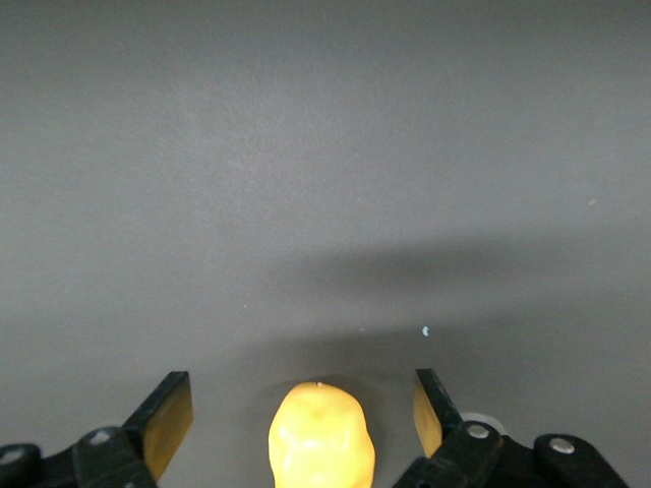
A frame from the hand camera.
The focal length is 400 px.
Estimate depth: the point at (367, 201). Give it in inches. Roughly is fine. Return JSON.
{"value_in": 11}
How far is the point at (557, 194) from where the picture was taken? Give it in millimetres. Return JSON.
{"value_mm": 267}
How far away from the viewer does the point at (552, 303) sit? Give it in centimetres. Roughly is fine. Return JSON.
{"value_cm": 28}
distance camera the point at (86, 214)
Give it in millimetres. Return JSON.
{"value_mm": 271}
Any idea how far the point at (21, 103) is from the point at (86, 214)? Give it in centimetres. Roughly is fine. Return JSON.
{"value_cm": 8}
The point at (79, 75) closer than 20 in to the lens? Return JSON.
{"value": true}
